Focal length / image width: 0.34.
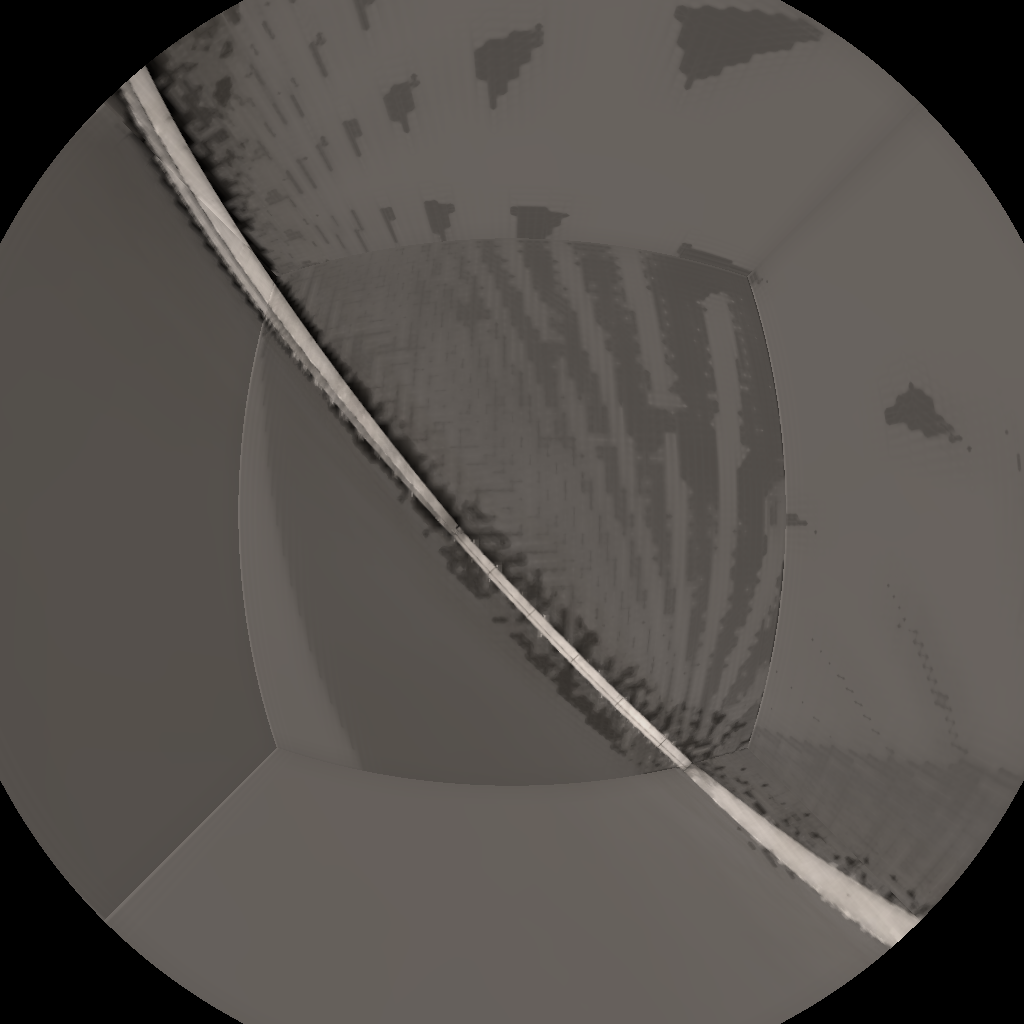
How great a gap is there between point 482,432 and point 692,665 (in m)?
0.131

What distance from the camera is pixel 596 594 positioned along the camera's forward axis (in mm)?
183

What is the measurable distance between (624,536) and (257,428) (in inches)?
4.51

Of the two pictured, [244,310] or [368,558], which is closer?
[368,558]

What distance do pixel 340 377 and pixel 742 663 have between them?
40.32 inches

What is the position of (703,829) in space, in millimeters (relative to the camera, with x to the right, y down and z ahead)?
(140, 232, 150)

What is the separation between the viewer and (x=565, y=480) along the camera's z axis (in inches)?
3.91

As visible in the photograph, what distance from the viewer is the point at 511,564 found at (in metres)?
0.578

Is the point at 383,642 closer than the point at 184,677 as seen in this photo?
No

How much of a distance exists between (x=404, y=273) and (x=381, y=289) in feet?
0.098

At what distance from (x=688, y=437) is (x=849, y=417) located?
25 mm

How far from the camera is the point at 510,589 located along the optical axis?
5.543 feet

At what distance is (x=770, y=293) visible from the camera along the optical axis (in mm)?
21

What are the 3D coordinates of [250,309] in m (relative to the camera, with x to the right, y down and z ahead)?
(-0.348, -0.270, 0.316)

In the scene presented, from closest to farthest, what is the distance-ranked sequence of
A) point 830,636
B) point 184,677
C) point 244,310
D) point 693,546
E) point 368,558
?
1. point 184,677
2. point 830,636
3. point 693,546
4. point 368,558
5. point 244,310

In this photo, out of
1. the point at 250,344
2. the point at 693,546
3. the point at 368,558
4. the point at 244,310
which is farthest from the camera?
the point at 244,310

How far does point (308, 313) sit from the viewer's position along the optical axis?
36.1 centimetres

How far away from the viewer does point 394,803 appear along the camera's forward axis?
0.092 ft

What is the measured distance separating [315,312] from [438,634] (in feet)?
1.200

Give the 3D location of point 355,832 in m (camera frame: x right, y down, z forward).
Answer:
(-0.014, 0.030, 0.020)

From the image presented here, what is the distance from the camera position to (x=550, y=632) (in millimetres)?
1566

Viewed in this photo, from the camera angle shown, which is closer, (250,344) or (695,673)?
(695,673)

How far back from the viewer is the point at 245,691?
0.078ft
